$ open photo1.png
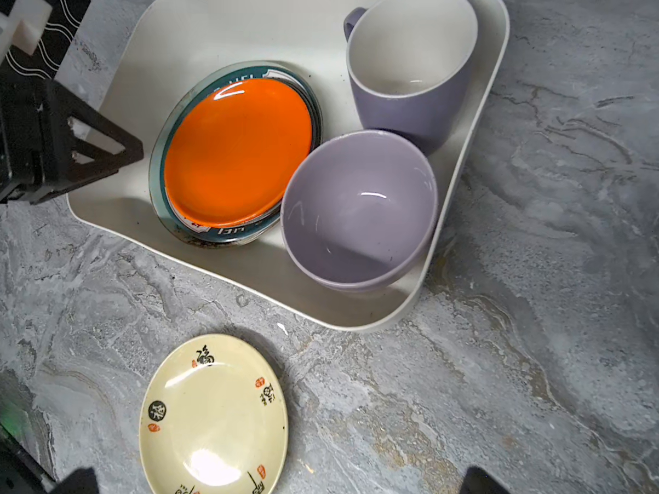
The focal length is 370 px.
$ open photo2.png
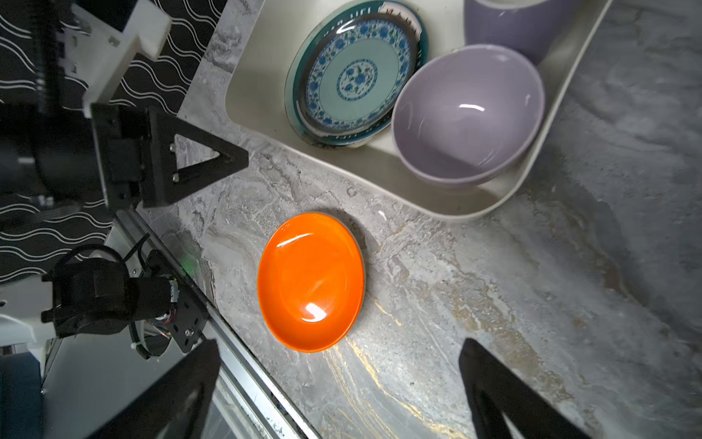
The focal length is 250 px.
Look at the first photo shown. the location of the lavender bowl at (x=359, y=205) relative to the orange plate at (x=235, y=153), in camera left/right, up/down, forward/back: 11 centimetres right, 6 centimetres down and 7 centimetres back
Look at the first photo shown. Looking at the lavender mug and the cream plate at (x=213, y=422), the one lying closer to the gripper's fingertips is the cream plate.
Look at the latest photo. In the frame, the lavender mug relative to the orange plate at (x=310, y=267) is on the right.
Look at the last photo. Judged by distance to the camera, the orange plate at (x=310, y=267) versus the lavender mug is farther.
